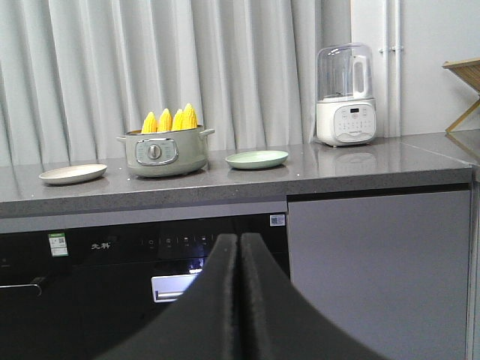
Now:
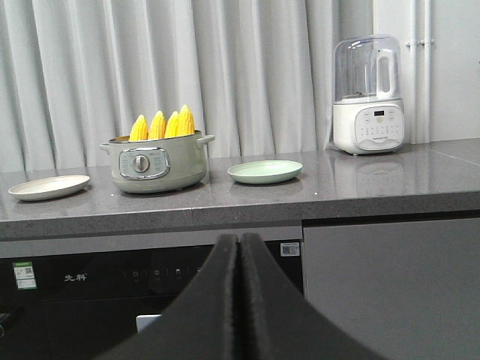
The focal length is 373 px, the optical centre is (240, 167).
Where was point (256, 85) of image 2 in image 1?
[249, 86]
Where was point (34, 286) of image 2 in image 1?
[66, 253]
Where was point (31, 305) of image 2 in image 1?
[62, 270]
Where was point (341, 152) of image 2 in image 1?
[323, 145]
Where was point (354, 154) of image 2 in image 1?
[334, 146]
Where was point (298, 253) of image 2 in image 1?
[284, 223]
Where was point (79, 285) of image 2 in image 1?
[104, 252]
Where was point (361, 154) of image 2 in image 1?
[340, 146]
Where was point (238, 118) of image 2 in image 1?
[233, 115]
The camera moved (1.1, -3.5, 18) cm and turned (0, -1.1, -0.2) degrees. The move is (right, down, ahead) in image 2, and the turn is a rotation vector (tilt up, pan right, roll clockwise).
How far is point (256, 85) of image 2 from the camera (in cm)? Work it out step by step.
In image 1: (249, 86)
Lens distortion: small
Corrected for the turn = (249, 86) rotated by (0, 1.1, 0.2) degrees = (256, 86)
Disparity in y = 86 - 85 = 1 px, too small to triangulate
Estimated depth: about 134.1 cm
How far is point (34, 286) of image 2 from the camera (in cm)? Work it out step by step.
In image 1: (66, 253)
Lens distortion: small
Corrected for the turn = (66, 253) rotated by (0, 1.1, 0.2) degrees = (74, 252)
Disparity in x = 74 - 34 = 40 px
Pixels from centre = 74 - 240 = -166 px
Depth = (focal length * move right - pixels from centre * move ahead) / disparity = (373 * 1.1 - (-166) * 18) / 40 = (410.3 - (-2988)) / 40 = 3398.3 / 40 = 85.0 cm
